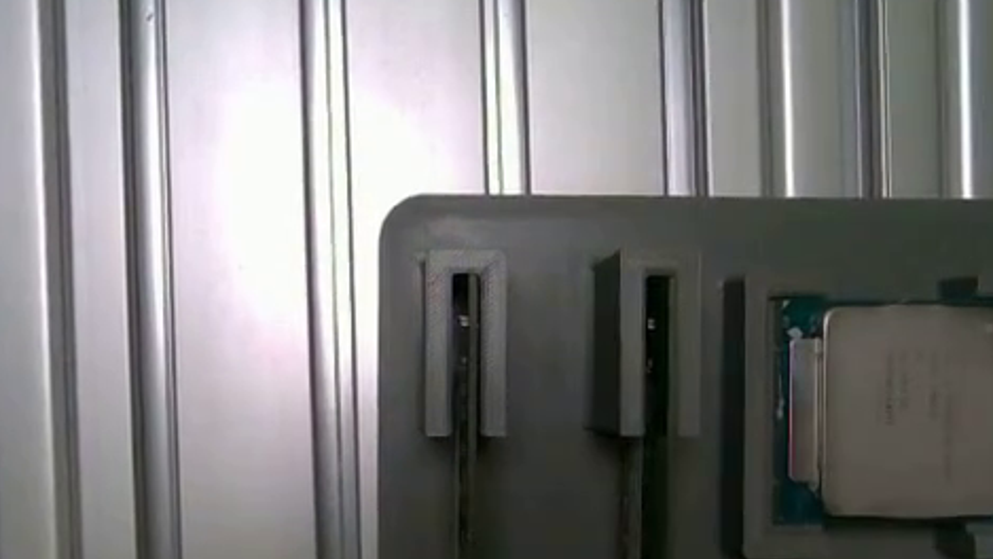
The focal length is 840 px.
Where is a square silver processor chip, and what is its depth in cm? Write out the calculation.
Location: (915, 407)
Edge pixels: (916, 305), (916, 517)
Span in pixels = 517 - 305 = 212 px
True span ≈ 4.2 cm
Distance from the camera = focal length · true span / span in pixels = 840 · 4.2 / 212 = 16.6 cm
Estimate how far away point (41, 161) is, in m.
0.184
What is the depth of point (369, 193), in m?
0.184
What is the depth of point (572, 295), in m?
0.176
